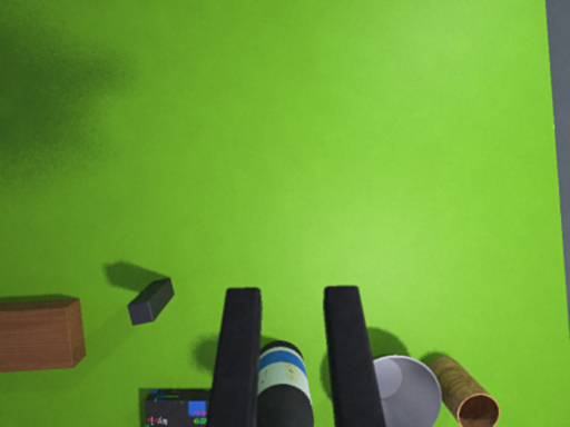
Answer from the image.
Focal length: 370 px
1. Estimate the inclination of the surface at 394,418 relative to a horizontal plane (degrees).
60 degrees
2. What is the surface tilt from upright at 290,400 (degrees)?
24 degrees
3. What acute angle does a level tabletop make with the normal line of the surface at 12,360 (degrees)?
90 degrees
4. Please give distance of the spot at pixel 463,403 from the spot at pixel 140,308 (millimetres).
322 millimeters
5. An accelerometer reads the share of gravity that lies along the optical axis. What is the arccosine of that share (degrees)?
7 degrees
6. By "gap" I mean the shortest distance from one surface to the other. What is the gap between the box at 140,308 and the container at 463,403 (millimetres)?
274 millimeters
